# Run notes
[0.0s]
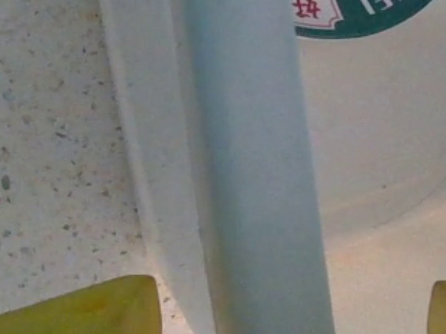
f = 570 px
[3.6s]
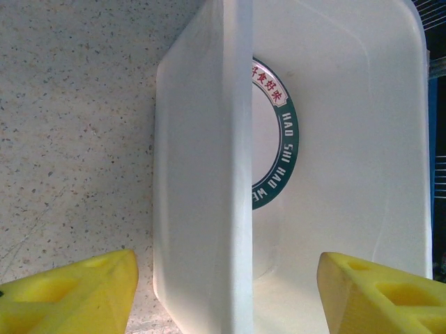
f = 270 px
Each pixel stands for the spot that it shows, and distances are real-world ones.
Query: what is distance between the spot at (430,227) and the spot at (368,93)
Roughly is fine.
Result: 151 mm
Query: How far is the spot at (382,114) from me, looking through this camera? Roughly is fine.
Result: 287 mm
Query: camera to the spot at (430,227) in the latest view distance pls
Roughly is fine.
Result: 262 mm
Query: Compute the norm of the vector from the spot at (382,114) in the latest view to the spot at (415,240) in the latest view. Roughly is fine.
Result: 133 mm
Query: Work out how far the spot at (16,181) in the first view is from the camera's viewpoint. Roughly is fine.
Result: 229 mm
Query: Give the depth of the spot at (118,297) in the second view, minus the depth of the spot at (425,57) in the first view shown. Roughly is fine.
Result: -192 mm
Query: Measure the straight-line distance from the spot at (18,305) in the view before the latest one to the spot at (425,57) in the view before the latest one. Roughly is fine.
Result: 214 mm
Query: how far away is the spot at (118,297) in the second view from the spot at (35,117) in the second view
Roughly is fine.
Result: 219 mm
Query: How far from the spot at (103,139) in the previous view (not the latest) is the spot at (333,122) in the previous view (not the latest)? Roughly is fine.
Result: 106 mm
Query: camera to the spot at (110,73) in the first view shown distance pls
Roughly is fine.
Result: 234 mm
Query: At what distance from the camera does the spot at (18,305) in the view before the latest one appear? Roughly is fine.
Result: 237 mm
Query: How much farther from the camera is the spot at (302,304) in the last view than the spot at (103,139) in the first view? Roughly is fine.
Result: 86 mm
